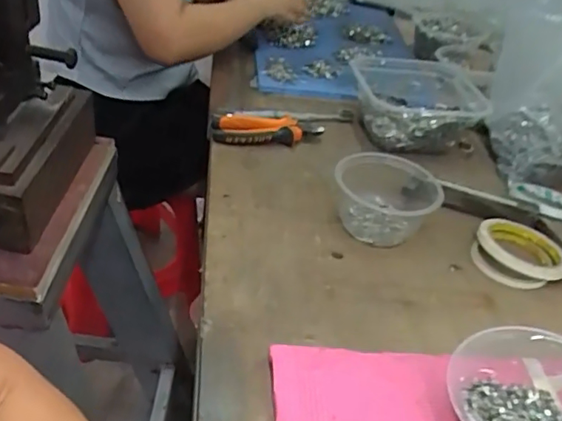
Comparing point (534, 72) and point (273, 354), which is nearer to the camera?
point (273, 354)

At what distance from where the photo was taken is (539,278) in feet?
1.926

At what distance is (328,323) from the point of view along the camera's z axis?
496mm

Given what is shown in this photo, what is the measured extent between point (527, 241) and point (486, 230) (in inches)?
2.15

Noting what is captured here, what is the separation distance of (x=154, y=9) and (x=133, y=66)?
0.159 m

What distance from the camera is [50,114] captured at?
0.607 metres

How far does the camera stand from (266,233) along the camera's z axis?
0.595m

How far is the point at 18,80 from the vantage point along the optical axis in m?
0.562

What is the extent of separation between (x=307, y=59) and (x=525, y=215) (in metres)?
0.486

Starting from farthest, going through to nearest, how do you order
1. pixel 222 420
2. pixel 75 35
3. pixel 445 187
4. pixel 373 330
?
pixel 75 35 > pixel 445 187 > pixel 373 330 > pixel 222 420

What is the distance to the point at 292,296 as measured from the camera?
51.6 cm

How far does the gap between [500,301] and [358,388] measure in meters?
0.210

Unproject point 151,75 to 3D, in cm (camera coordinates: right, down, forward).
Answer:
(-22.5, -23.3, 93.6)

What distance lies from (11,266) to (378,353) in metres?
0.373

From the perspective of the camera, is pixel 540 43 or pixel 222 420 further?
pixel 540 43

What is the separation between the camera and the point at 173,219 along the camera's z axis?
57.46 inches

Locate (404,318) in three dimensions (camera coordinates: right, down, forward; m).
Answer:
(0.115, 0.101, 0.519)

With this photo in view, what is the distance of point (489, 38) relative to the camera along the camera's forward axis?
102.9 centimetres

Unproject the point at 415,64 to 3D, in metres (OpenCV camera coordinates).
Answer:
(0.204, -0.222, 0.845)

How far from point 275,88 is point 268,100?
24mm

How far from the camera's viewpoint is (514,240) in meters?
0.641

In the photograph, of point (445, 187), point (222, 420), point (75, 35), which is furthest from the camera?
point (75, 35)

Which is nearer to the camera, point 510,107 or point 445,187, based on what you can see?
point 445,187
